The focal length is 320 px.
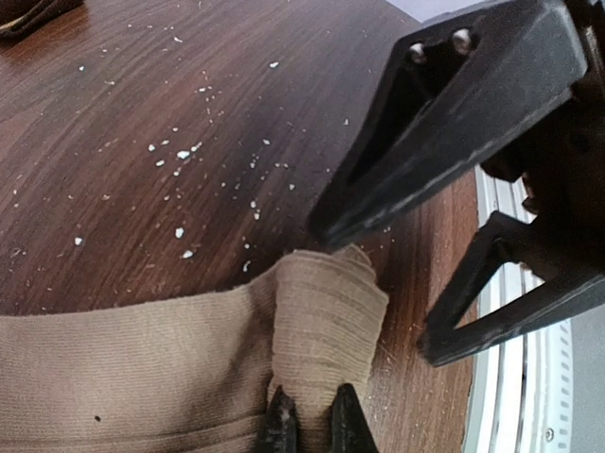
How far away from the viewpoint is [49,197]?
0.325ft

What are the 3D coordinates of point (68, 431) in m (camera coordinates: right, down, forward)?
(-0.076, 0.062, 0.067)

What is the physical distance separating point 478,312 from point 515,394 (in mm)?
62

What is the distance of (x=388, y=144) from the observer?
0.087m

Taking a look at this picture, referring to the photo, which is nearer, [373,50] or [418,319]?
[418,319]

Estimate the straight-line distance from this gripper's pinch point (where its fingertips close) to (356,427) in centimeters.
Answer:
2.8

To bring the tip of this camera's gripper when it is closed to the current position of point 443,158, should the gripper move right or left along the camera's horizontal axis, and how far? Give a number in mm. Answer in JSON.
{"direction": "right", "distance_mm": 26}

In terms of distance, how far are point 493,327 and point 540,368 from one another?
0.467ft

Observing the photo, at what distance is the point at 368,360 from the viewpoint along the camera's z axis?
100mm

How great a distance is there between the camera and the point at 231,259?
124 mm

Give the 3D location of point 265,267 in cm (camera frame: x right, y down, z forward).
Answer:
(-1.9, 1.3, 12.8)

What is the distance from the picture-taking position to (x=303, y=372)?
83 mm

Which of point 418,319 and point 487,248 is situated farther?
point 418,319

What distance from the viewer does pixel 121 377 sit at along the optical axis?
0.083 metres

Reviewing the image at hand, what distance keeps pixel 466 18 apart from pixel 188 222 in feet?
0.396

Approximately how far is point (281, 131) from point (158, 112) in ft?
0.217

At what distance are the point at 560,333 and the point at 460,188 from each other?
0.151m

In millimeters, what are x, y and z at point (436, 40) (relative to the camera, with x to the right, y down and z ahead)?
(37, -58, 77)

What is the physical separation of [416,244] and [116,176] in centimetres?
15.4

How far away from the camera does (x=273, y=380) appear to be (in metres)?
0.086

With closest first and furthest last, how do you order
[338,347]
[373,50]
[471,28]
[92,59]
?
[471,28], [338,347], [92,59], [373,50]

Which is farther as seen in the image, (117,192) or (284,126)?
(284,126)

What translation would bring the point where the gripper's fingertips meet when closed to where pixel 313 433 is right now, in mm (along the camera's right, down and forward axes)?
(0, -2, -23)

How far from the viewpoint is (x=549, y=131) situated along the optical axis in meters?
0.078

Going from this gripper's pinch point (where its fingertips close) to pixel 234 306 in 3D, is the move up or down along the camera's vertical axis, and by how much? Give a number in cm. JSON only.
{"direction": "up", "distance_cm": 2.7}

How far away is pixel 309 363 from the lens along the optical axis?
8.4 centimetres

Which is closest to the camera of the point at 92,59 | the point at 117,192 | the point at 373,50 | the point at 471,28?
the point at 471,28
